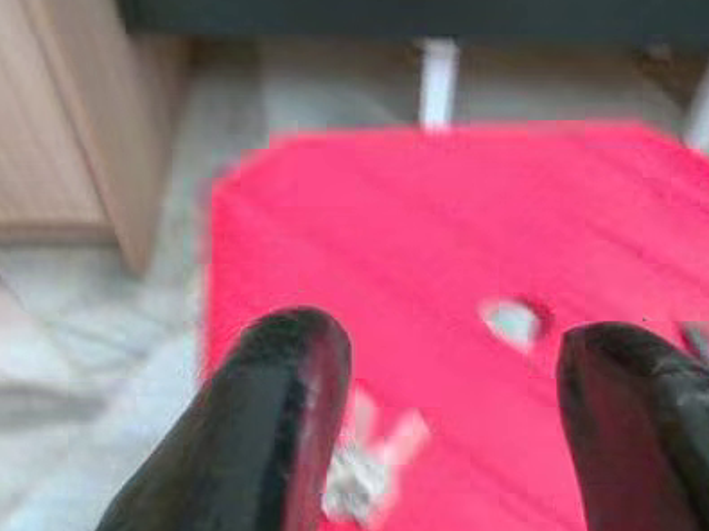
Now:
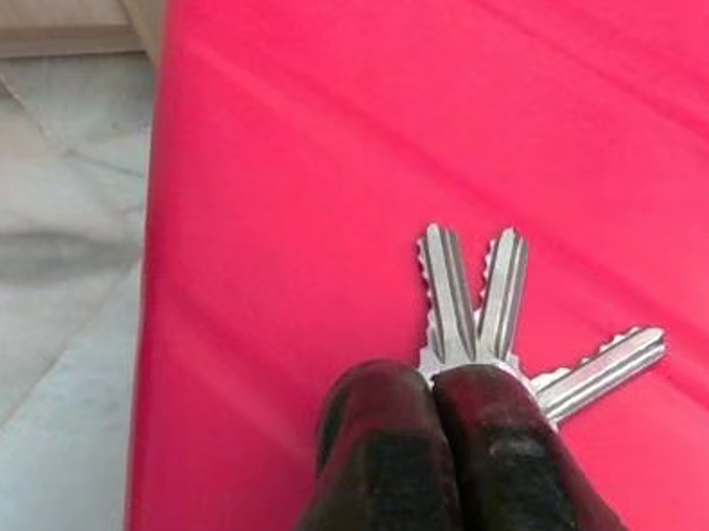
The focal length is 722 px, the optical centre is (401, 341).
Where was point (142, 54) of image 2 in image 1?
[114, 244]
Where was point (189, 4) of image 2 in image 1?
[216, 278]
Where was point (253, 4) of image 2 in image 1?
[251, 280]
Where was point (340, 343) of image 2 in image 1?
hidden
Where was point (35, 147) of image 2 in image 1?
[13, 316]
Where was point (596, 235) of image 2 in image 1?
[415, 398]
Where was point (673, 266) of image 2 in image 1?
[450, 412]
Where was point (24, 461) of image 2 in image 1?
out of view
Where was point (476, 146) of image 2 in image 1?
[361, 355]
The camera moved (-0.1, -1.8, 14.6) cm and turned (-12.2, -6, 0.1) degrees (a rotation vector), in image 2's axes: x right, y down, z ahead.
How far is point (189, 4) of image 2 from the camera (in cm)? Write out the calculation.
Match in image 1: (216, 278)
Lens distortion: small
Without the rotation = (216, 278) rotated by (12.2, 6, -0.1) degrees = (289, 121)
Disparity in y = 121 − 4 = 117 px
Pixels from centre = 121 − 341 = -220 px
Depth = (focal length × move down − pixels from centre × move ahead) ÷ disparity = (722 × (-1.8) − (-220) × 14.6) ÷ 117 = (-1299.6 − (-3212)) ÷ 117 = 1912.4 ÷ 117 = 16.3 cm
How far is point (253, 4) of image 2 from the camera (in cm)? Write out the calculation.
Match in image 1: (251, 280)
Lens distortion: small
Without the rotation = (251, 280) rotated by (12.2, 6, -0.1) degrees = (324, 122)
Disparity in y = 122 − 4 = 118 px
Pixels from centre = 122 − 341 = -219 px
Depth = (focal length × move down − pixels from centre × move ahead) ÷ disparity = (722 × (-1.8) − (-219) × 14.6) ÷ 118 = (-1299.6 − (-3197.4)) ÷ 118 = 1897.8 ÷ 118 = 16.1 cm
